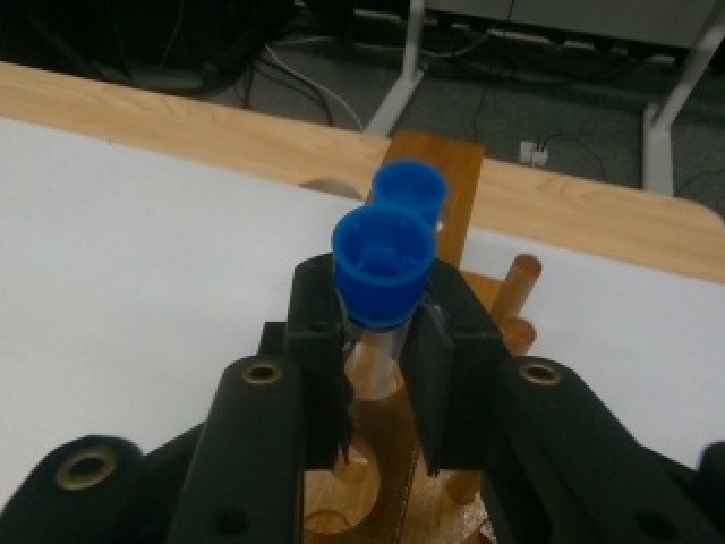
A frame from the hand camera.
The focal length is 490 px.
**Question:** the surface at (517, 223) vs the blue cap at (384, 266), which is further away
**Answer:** the surface at (517, 223)

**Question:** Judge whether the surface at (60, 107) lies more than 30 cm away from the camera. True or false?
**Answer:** true

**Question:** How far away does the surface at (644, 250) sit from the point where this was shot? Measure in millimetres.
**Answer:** 313 mm

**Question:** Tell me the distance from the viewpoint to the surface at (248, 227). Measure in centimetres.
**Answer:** 27.7 cm

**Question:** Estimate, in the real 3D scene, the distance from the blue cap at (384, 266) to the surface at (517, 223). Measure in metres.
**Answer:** 0.268 m

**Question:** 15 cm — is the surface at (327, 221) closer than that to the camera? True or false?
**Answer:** false

